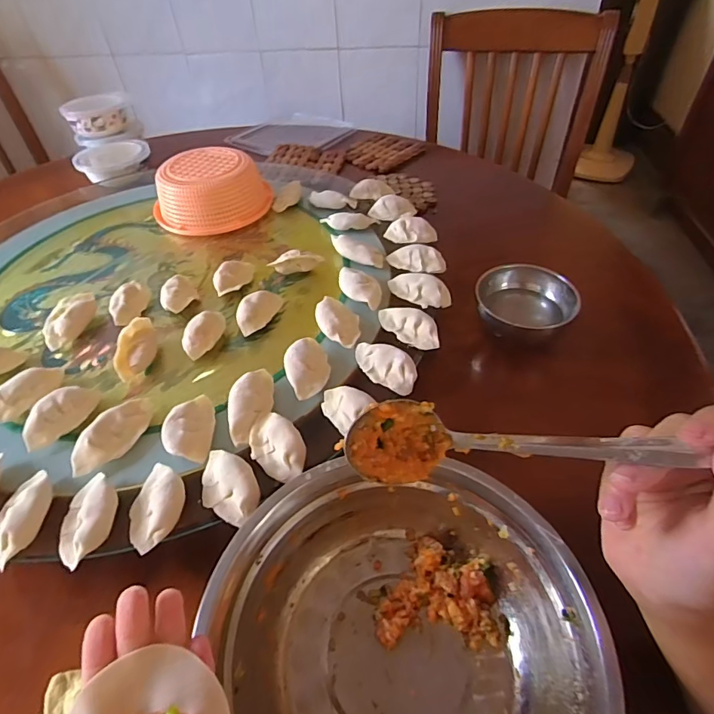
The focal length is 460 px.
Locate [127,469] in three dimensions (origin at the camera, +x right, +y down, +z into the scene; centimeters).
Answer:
(-19.6, 9.6, 39.1)

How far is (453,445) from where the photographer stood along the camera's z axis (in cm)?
21.9

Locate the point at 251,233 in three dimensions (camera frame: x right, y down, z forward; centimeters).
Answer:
(-14.8, -17.3, 64.3)

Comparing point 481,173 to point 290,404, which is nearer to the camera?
point 290,404

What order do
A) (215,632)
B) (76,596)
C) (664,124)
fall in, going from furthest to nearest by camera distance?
(664,124) > (76,596) > (215,632)

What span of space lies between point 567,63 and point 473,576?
1182 millimetres

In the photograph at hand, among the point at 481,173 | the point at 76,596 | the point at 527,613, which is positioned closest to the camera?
the point at 527,613

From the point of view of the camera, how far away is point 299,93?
1219 mm

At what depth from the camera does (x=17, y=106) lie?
121.6 cm

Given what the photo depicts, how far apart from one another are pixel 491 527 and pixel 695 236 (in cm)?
220.1

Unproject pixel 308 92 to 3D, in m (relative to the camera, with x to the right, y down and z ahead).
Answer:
(-0.129, -0.702, 1.213)

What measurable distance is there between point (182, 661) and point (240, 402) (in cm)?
22.0

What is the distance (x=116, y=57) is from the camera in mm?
1191

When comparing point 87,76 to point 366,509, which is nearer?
point 366,509

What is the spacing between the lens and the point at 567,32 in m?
1.016

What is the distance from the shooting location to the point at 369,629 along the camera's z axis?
13.33 inches

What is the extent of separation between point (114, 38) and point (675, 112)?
7.758 ft

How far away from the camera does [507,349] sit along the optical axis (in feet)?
1.695

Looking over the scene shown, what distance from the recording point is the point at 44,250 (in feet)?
2.062

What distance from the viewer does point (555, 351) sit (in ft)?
1.735

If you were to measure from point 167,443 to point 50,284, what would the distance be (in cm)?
33.9

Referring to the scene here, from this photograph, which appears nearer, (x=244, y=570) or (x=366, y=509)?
(x=244, y=570)

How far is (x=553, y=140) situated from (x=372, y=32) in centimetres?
53.8
